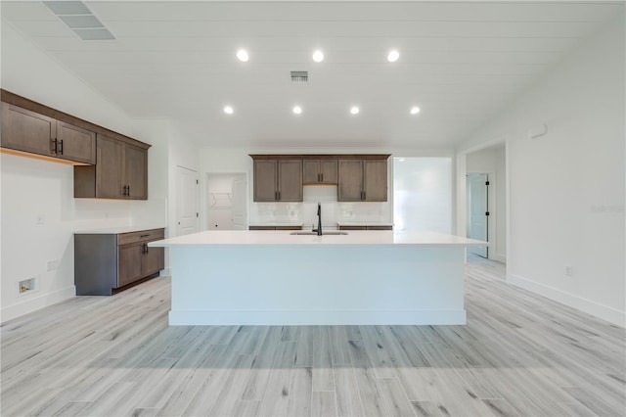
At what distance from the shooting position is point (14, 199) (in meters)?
2.81

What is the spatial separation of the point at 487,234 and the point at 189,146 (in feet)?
22.9

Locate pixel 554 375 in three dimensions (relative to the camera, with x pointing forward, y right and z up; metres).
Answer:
(1.82, 1.69, -1.17)

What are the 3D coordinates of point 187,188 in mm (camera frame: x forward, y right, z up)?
(5156, -2504, 399)

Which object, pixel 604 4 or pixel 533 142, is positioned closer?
pixel 604 4

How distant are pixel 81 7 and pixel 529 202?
232 inches

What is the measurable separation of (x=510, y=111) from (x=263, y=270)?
14.6ft

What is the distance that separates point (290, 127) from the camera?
4891 mm

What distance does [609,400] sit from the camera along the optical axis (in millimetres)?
1575

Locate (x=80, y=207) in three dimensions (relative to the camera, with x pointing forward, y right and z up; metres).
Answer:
(3.61, -3.24, 0.02)

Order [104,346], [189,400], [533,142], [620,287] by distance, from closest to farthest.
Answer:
1. [189,400]
2. [104,346]
3. [620,287]
4. [533,142]

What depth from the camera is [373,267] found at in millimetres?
2639

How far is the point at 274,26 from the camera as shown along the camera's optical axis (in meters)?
2.84

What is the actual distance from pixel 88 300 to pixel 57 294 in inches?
13.6

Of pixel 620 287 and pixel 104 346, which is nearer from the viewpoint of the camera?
pixel 104 346

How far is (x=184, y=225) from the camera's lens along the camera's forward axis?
4988 millimetres

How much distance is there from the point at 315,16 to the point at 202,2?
1.14 meters

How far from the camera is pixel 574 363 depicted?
6.42 ft

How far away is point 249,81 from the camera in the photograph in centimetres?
366

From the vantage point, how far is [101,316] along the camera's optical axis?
9.26ft

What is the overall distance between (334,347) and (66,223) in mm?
3758

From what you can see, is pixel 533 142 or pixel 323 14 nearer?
pixel 323 14

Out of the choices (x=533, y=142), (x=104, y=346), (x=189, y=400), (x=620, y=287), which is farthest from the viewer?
(x=533, y=142)
